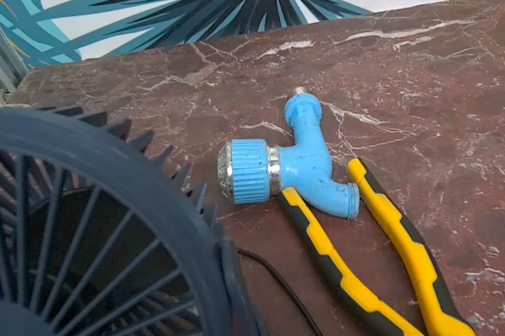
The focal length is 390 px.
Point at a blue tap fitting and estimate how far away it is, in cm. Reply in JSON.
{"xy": [259, 168], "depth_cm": 22.8}
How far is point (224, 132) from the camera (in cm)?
30.4
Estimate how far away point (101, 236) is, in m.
0.105
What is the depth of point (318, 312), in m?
0.199
